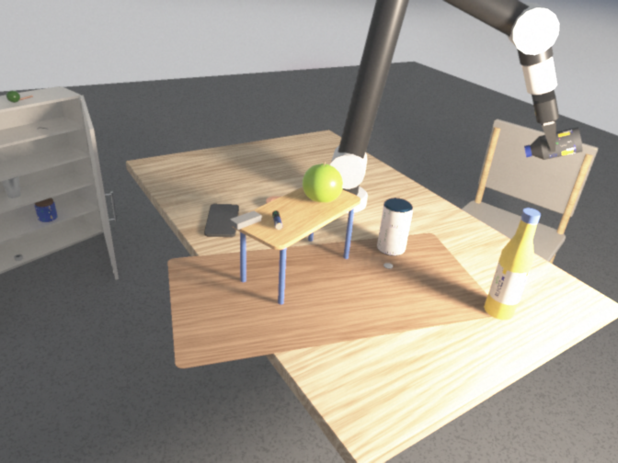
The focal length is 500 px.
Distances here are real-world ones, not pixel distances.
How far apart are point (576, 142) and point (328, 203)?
61.2cm

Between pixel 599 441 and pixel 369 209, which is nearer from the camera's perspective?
pixel 369 209

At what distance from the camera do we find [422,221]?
1307 millimetres

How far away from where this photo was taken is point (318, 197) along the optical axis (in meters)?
1.014

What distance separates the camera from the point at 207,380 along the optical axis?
1.908 meters

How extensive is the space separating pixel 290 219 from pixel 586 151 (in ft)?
4.870

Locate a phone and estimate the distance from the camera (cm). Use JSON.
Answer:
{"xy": [221, 220], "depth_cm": 123.1}

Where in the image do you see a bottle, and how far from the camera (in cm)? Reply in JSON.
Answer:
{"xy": [512, 269], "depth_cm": 92.5}

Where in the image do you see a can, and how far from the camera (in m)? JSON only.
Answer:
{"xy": [394, 226], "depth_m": 1.113}

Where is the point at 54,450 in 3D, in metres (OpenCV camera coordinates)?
(-0.799, 0.690, 1.641)

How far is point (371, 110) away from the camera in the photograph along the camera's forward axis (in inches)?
47.14

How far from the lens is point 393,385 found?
83.1 cm

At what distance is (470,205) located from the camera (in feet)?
7.416

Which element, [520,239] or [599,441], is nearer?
[520,239]

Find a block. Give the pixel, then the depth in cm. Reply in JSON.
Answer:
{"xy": [246, 220], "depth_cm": 94.7}

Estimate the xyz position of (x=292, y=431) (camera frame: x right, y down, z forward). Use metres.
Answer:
(-0.055, 0.685, 1.736)

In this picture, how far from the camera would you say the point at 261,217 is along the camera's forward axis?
98.3 cm

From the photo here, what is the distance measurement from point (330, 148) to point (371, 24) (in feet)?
2.020

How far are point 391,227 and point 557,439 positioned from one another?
1.211 metres

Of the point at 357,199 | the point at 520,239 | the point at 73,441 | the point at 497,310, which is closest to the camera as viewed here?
the point at 520,239

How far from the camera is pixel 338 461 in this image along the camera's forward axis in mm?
1645
